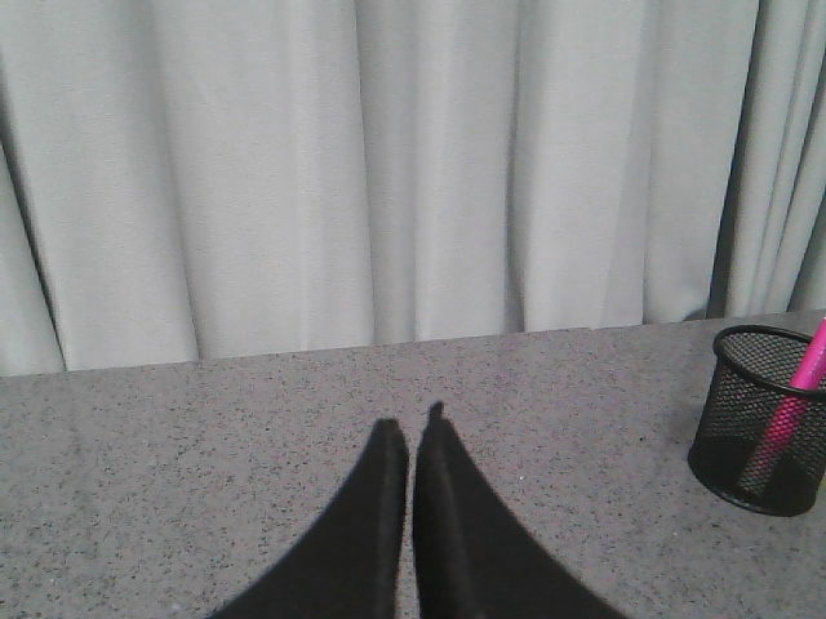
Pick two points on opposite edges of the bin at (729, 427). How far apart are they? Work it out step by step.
True span ≈ 12.3 cm
Edge pixels: (746, 509), (786, 330)
Span in the image = √((786 - 746)² + (509 - 330)²) = 183 px
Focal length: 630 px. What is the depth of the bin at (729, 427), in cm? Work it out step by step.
Depth = focal length × true span / span in the image = 630 × 12.3 / 183 = 42.3 cm
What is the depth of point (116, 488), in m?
0.416
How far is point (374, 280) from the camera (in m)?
0.592
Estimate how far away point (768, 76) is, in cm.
60.3
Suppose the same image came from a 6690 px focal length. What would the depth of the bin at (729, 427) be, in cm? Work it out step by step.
Depth = focal length × true span / span in the image = 6690 × 12.3 / 183 = 449.7 cm
